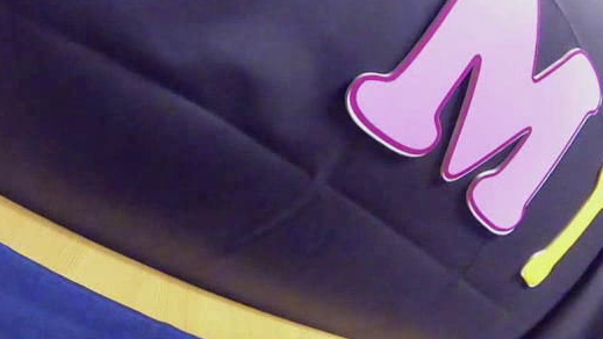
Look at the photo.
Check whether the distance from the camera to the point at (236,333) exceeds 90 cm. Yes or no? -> no
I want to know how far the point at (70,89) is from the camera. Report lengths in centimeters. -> About 27 cm from the camera.
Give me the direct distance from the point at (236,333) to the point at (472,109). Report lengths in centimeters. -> Straight line: 41 cm.
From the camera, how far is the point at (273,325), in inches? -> Approximately 20 in.
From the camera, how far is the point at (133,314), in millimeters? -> About 350 mm from the camera.
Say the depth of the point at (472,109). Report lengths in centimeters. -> About 33 cm from the camera.
